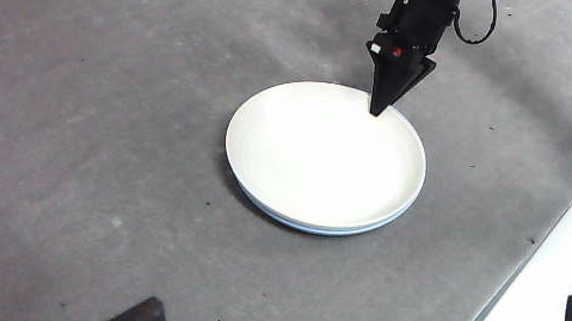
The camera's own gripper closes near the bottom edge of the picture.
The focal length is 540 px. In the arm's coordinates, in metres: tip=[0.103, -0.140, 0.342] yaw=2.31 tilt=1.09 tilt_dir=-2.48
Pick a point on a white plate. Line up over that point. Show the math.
White plate: pixel (330, 167)
Where the gripper would land: below the picture
Gap right in the picture ≈ 0.004 m
Gap up in the picture ≈ 0.327 m
Picture right, in the arm's axes = (cos(yaw), sin(yaw)) = (cos(2.31), sin(2.31)) = (-0.674, 0.739)
Picture up, in the arm's axes = (-sin(yaw), cos(yaw)) = (-0.739, -0.674)
Move = gap right * picture right + gap up * picture up = 0.004 * (-0.674, 0.739) + 0.327 * (-0.739, -0.674) = (-0.244, -0.217) m
Target = tip + move = (0.103, -0.140) + (-0.244, -0.217) = (-0.141, -0.357) m
Length of the move = sqrt((-0.244)^2 + (-0.217)^2) = 0.327 m
Lined up to begin with (within 0.02 m)? 0.327 >= 0.02, so no
